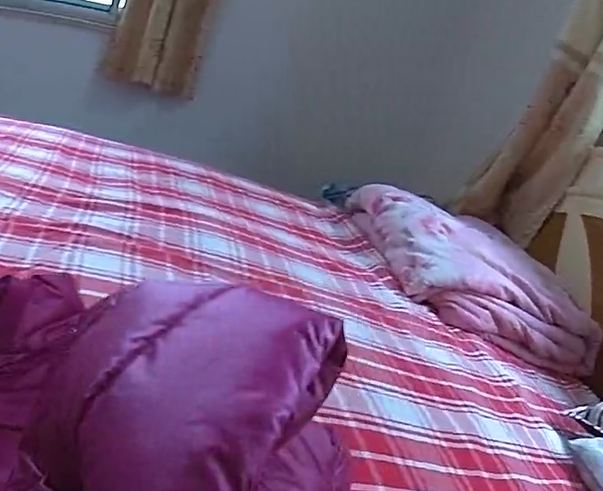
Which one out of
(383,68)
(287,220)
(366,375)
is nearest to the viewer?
(366,375)

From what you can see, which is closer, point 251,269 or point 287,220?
point 251,269

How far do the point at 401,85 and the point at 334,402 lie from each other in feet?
6.238

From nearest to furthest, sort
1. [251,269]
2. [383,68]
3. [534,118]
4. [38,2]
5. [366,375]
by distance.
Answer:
[366,375], [251,269], [534,118], [38,2], [383,68]

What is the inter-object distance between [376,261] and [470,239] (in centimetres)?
20.8

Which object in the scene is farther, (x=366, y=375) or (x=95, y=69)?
(x=95, y=69)

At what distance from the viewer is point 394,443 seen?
453 mm

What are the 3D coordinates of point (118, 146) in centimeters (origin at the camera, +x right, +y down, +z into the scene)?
(-41.8, -24.6, 117.4)

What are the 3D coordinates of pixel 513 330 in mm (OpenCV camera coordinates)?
(398, 130, 898)

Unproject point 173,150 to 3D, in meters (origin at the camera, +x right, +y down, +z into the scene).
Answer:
(-0.486, -0.387, 2.015)

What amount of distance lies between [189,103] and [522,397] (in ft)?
5.402

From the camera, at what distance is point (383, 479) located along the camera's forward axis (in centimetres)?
39.5

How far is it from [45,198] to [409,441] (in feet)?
1.845

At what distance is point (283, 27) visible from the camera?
1.956m

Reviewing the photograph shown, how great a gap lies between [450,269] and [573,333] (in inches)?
13.26

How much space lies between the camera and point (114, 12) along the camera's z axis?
6.045 ft

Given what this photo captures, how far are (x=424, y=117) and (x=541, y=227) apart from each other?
991 millimetres

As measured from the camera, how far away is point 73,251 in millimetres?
536

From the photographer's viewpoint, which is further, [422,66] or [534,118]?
[422,66]

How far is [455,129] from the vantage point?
2219 millimetres

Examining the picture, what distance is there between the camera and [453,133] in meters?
2.223

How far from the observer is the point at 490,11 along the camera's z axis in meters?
2.080

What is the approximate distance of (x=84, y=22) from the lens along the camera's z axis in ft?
5.867
